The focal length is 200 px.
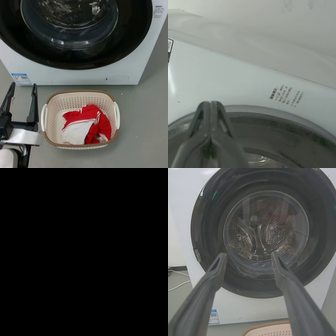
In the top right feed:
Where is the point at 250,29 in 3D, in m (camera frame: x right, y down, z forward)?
(-0.012, -0.231, 0.896)

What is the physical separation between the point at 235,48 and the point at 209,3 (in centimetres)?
53.8

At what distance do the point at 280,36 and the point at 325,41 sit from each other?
7.27 inches

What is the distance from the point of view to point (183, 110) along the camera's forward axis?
37.2 centimetres

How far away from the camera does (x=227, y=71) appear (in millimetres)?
345

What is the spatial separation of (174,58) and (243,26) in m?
0.593

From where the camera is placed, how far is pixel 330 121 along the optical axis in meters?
0.379

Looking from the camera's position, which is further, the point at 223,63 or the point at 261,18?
the point at 261,18

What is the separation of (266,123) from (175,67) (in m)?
0.184

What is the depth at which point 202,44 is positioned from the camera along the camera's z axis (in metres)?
0.343

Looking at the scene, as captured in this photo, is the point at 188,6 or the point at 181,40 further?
the point at 188,6

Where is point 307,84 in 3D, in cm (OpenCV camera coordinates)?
(8.6, 0.2, 35.4)

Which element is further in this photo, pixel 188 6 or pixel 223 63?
pixel 188 6

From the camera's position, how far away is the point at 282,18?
34.85 inches

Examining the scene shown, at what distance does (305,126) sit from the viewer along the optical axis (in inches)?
13.46

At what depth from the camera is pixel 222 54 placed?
1.102ft

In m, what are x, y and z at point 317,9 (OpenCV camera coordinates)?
(0.246, -0.292, 0.880)

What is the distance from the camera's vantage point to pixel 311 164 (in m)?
0.376

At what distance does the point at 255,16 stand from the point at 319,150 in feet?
2.167

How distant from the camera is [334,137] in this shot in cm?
37.8

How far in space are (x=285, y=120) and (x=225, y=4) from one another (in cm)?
67.2
